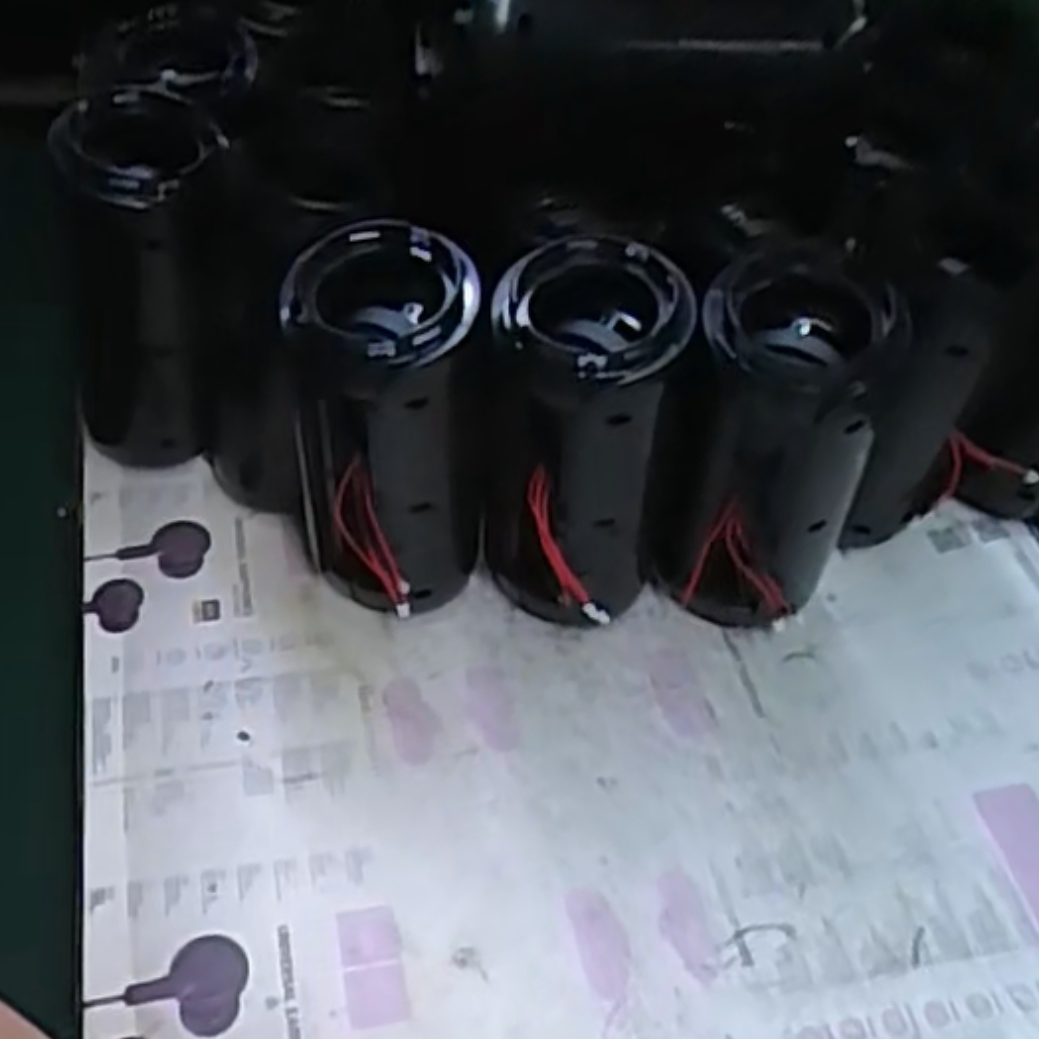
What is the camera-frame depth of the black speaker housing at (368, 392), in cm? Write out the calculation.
Edge pixels: (383, 218), (383, 612)
True size parallel to the image plane ≈ 13.7 cm
Size in the image = 612 - 218 = 394 px
Focal length ≈ 1230 px
Depth = focal length · true size / size in the image = 1230 · 13.7 / 394 = 42.8 cm
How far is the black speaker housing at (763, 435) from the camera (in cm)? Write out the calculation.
Edge pixels: (823, 248), (715, 623)
True size parallel to the image plane ≈ 13.7 cm
Size in the image = √((823 - 715)² + (623 - 248)²) = 390 px
Depth = focal length · true size / size in the image = 1230 · 13.7 / 390 = 43.2 cm
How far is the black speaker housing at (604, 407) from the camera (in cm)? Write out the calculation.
Edge pixels: (606, 234), (530, 614)
True size parallel to the image plane ≈ 13.5 cm
Size in the image = √((606 - 530)² + (614 - 234)²) = 388 px
Depth = focal length · true size / size in the image = 1230 · 13.5 / 388 = 42.8 cm
